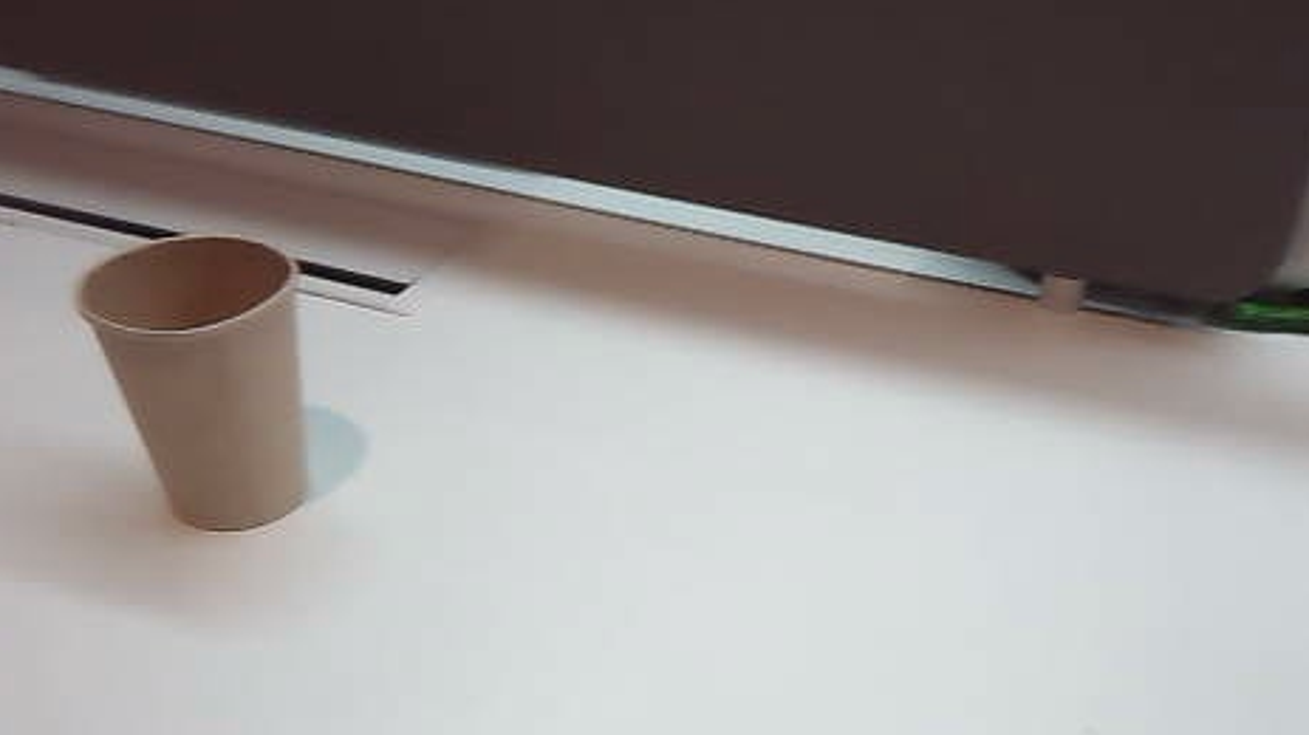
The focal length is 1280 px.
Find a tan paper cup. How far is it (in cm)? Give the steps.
Location: (202, 383)
Endpoints: (183, 238), (200, 526)
Size in pixels = sqrt((200 - 183)^2 + (526 - 238)^2) = 289 px
Physical size: about 11.0 cm
Distance = focal length * physical size / size in pixels = 1280 * 11.0 / 289 = 48.7 cm
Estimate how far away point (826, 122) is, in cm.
66.2
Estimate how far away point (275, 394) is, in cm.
48.2
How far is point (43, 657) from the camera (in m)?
0.448
